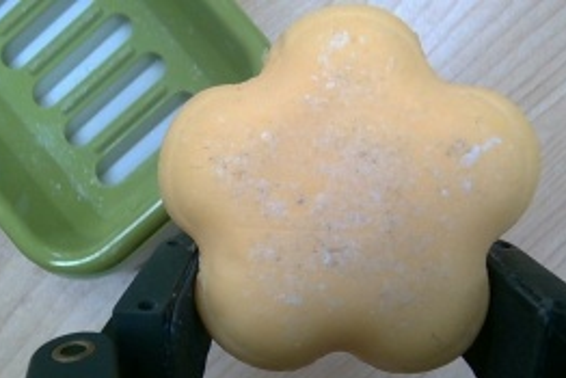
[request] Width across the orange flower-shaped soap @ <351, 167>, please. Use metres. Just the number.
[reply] 0.059
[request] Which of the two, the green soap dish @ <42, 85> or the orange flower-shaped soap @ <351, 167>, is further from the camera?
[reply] green soap dish
